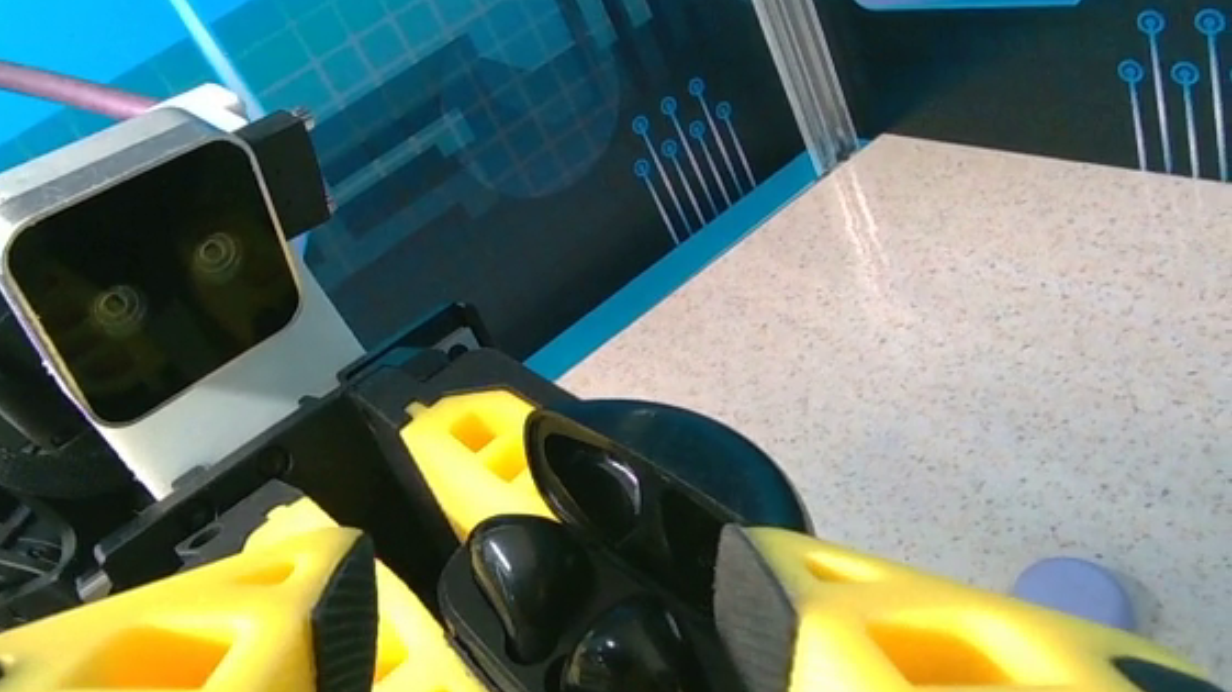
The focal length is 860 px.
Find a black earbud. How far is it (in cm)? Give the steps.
Location: (534, 576)
Edges: (507, 519), (562, 632)
Apparent size = √((562 - 507)² + (632 - 519)²) = 126 px
Real size ≈ 1.5 cm
Depth = focal length · real size / apparent size = 860 · 1.5 / 126 = 10.2 cm
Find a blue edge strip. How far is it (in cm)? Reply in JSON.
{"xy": [791, 181], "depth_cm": 91.8}
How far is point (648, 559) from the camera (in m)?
0.109
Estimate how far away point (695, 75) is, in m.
0.869
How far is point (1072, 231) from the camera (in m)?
0.639
